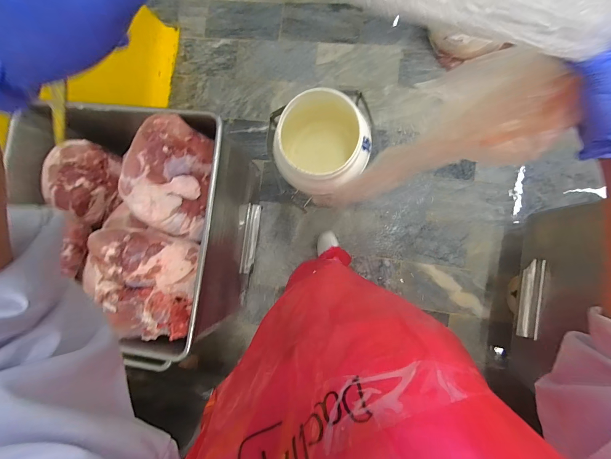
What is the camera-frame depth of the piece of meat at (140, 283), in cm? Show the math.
Edges: (82, 281), (195, 281)
Actual size parallel to the image plane ≈ 30.9 cm
Apparent size = 195 - 82 = 113 px
Focal length ≈ 290 px
Depth = focal length * actual size / apparent size = 290 * 30.9 / 113 = 79.3 cm
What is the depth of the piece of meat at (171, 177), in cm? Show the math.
Edges: (171, 113), (171, 235)
Actual size parallel to the image plane ≈ 35.4 cm
Apparent size = 235 - 113 = 122 px
Depth = focal length * actual size / apparent size = 290 * 35.4 / 122 = 84.1 cm
